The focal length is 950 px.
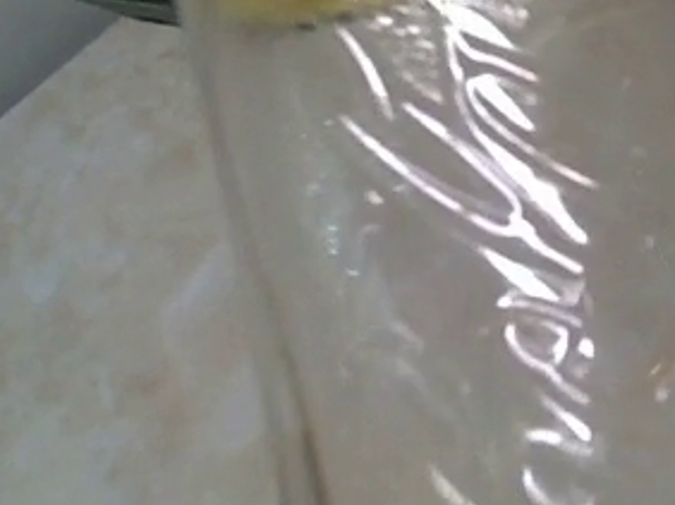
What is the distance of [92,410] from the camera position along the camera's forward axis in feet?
1.352

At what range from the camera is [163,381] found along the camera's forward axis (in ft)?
1.312

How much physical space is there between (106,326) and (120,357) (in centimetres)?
2.3

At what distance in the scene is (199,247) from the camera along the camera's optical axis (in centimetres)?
43.7

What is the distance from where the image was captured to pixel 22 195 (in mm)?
539

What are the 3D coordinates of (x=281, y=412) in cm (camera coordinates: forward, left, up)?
(35.2, 1.9, -5.8)

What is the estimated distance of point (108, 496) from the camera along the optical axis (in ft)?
1.245

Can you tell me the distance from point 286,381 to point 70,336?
13.8 cm

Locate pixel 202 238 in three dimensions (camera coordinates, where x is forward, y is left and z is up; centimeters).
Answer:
(44.1, 5.9, 0.7)

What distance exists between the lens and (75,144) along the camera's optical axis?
545 millimetres

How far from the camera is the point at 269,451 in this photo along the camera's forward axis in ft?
1.151

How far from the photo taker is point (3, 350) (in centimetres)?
46.7

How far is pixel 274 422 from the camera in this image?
352 mm

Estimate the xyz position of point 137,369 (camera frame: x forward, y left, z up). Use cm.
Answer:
(41.2, 8.1, -4.8)

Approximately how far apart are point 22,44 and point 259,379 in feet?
1.245
